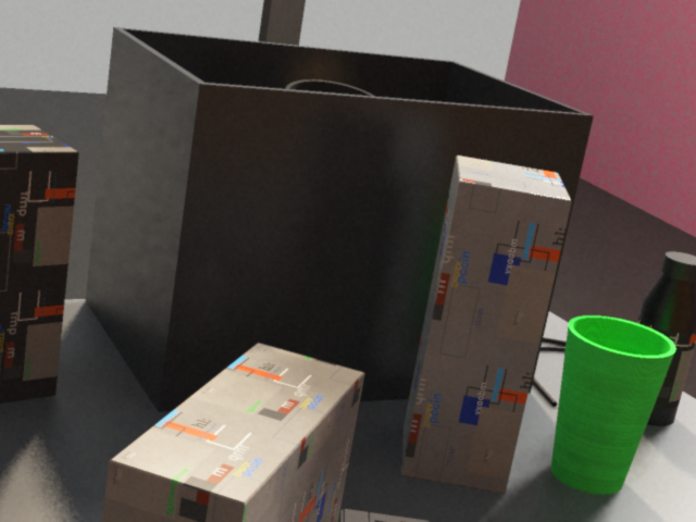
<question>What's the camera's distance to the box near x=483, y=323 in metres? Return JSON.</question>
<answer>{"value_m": 0.720}</answer>
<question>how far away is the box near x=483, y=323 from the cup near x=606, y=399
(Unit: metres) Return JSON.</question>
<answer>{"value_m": 0.098}</answer>
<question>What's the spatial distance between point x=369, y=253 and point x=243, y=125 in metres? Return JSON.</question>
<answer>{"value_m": 0.134}</answer>
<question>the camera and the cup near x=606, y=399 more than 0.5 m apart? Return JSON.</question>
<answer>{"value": true}</answer>
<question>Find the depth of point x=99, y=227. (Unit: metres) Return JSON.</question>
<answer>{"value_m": 0.915}</answer>
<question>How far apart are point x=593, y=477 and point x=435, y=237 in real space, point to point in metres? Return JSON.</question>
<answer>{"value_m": 0.195}</answer>
